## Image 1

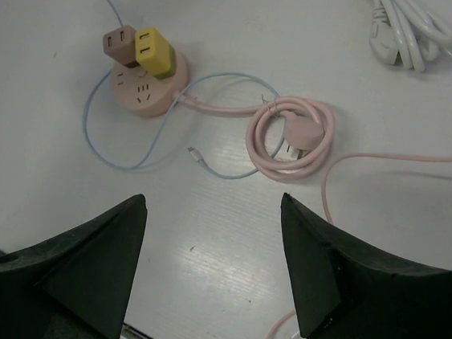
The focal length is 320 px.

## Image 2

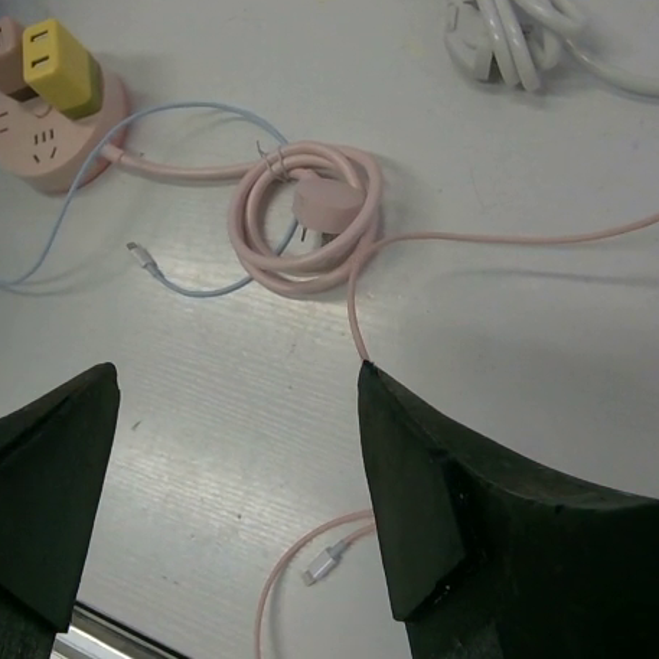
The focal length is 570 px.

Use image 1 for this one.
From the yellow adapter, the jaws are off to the right as seen in the photo.
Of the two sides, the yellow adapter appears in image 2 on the left.
